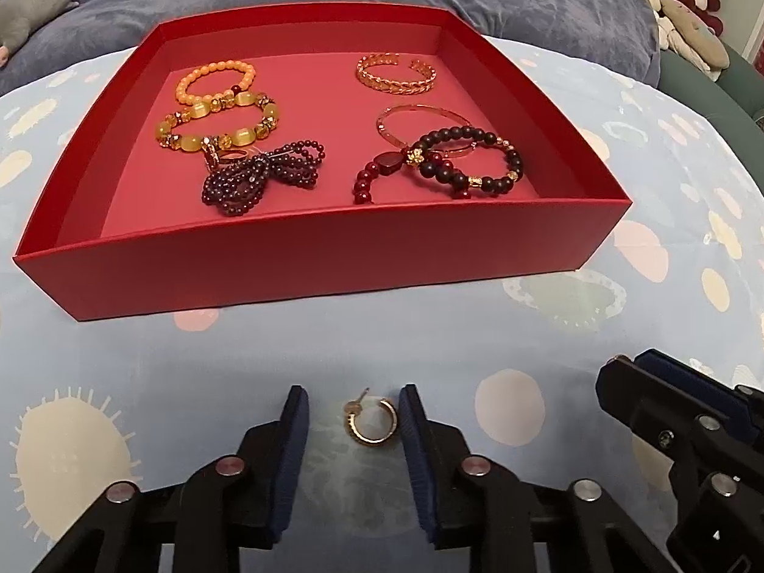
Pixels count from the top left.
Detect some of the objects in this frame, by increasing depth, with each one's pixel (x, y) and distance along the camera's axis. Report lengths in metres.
1. gold hoop earring: [352, 409], 0.125 m
2. red box: [120, 226], 0.160 m
3. black bead bracelet: [236, 186], 0.166 m
4. dark red bead bracelet: [431, 164], 0.171 m
5. gold bangle: [245, 136], 0.190 m
6. gold bangle: [183, 97], 0.214 m
7. gold bangle: [428, 72], 0.245 m

